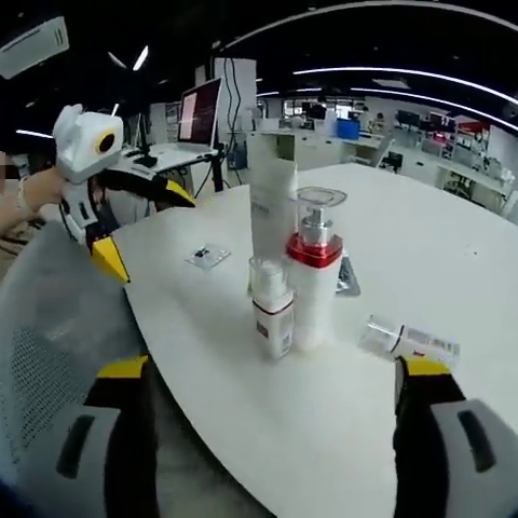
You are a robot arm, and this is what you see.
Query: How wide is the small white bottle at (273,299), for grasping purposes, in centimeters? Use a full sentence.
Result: The real width of the small white bottle at (273,299) is roughly 3.2cm.
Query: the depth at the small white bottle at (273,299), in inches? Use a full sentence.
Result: Looking through the camera, the small white bottle at (273,299) is about 6.8in away.
